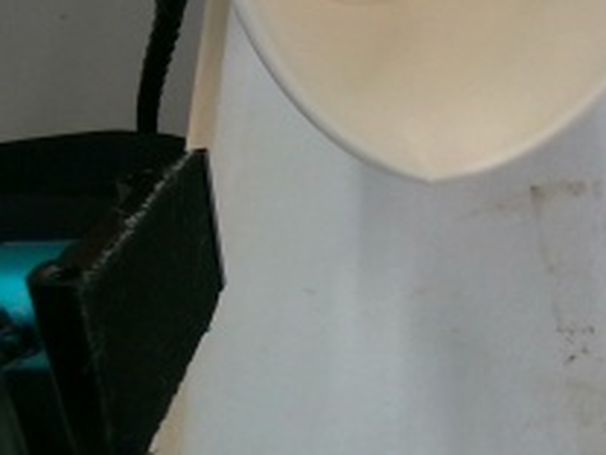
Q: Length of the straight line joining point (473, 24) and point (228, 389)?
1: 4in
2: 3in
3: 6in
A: 3
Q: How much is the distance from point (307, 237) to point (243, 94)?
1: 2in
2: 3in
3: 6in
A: 2
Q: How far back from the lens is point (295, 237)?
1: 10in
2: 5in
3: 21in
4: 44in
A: 1
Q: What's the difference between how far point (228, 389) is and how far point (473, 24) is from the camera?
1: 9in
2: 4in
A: 2
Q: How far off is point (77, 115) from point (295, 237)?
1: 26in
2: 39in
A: 2
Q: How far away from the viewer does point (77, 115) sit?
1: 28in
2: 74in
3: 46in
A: 3
